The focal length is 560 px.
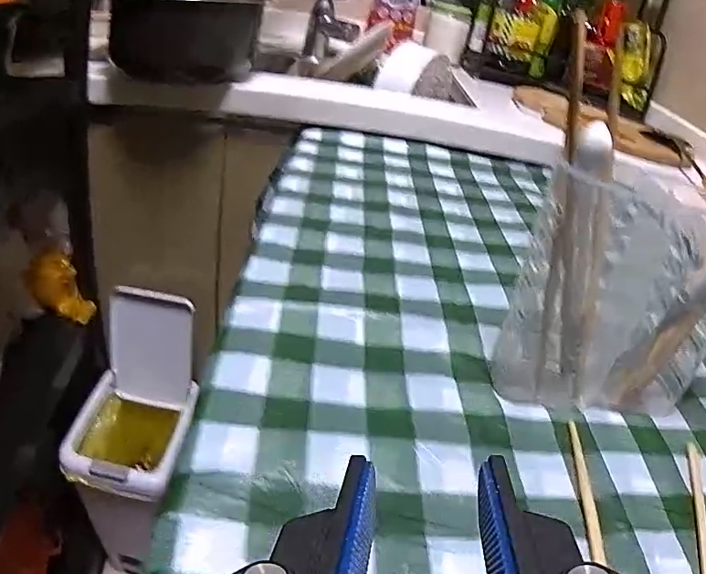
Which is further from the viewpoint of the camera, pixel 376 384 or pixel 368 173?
pixel 368 173

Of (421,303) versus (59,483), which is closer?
(421,303)

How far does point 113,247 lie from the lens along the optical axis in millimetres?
836

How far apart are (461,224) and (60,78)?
57.8 centimetres

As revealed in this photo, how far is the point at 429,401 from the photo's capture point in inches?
12.78

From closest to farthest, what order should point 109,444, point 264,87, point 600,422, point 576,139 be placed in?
point 576,139
point 600,422
point 264,87
point 109,444

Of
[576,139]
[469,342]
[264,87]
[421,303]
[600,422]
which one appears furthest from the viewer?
[264,87]

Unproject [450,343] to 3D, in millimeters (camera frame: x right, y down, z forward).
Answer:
(67, 38, 379)

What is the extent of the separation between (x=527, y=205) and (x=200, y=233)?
1.553ft

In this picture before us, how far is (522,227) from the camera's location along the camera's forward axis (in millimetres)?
571

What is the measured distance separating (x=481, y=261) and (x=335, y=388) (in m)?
0.222

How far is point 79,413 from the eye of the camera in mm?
814

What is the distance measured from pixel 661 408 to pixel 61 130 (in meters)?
0.784

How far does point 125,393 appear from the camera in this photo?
921 mm

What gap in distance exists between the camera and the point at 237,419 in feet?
0.954

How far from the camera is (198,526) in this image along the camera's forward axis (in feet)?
0.756

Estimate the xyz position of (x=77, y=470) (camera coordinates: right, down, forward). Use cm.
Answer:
(-42.3, 26.2, 74.0)

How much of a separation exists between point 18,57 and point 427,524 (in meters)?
0.924

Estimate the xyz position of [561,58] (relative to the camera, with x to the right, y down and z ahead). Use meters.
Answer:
(0.436, -0.508, 1.093)

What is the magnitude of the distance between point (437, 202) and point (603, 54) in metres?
0.732

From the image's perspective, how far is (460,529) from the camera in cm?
24.9

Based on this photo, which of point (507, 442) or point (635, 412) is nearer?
point (507, 442)

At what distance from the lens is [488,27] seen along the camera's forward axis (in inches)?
41.36
